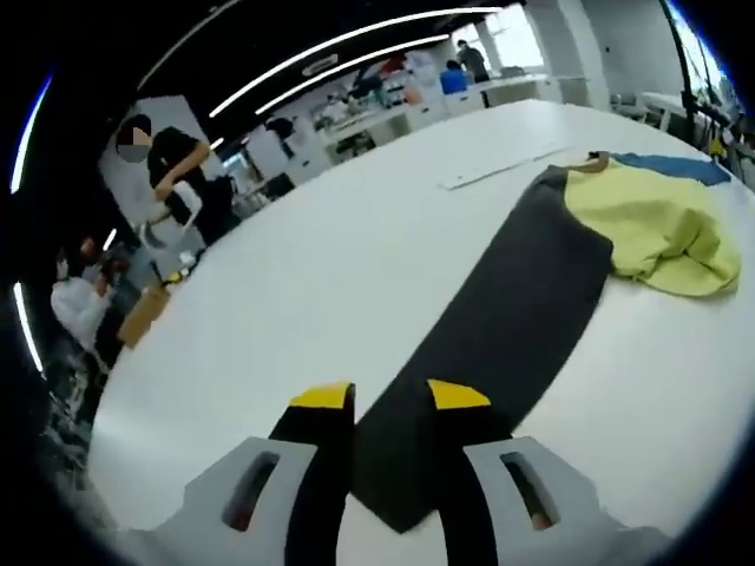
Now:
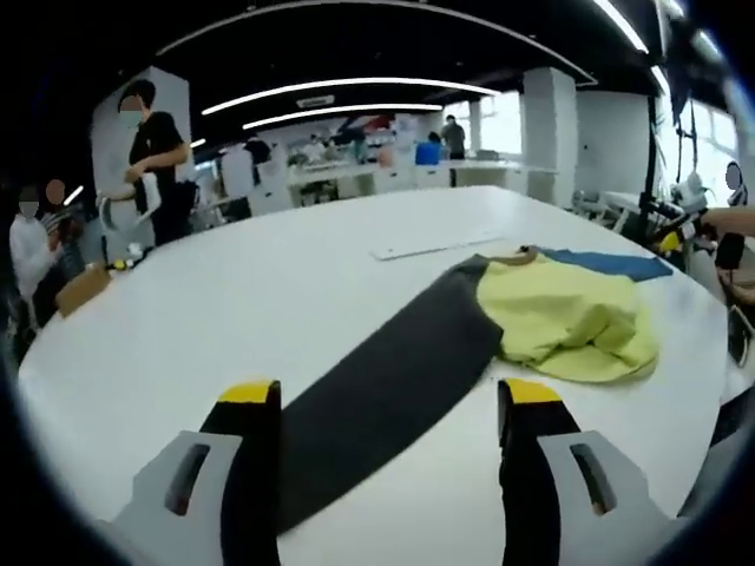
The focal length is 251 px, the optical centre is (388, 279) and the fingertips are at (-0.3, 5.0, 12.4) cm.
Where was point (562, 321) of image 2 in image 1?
[656, 229]
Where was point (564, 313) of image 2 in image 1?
[657, 219]
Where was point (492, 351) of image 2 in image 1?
[604, 267]
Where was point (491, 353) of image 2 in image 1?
[603, 269]
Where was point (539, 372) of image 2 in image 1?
[648, 285]
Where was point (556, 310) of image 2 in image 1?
[648, 217]
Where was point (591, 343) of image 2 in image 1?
[686, 253]
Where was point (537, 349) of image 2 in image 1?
[645, 261]
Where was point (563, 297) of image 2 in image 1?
[651, 203]
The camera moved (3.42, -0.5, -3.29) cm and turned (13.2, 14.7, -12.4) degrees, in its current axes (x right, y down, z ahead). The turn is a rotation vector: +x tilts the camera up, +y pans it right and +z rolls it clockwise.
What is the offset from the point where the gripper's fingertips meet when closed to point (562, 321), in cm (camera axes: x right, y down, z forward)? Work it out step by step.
Same point in image 1: (656, 229)
Lens distortion: too large to triangulate
Estimated depth ≈ 23.3 cm
Right of the camera ≈ 19.9 cm
Down from the camera ≈ 4.8 cm
Offset = (right, down, depth) - fingertips = (19.9, 4.8, 23.3) - (-0.3, 5.0, 12.4) = (20.2, -0.2, 10.9) cm
Between the fingers? no
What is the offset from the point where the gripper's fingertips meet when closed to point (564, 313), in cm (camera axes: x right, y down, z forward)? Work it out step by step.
Same point in image 1: (657, 219)
Lens distortion: too large to triangulate
Estimated depth ≈ 23.3 cm
Right of the camera ≈ 20.2 cm
Down from the camera ≈ 3.9 cm
Offset = (right, down, depth) - fingertips = (20.2, 3.9, 23.3) - (-0.3, 5.0, 12.4) = (20.5, -1.1, 10.9) cm
Between the fingers? no
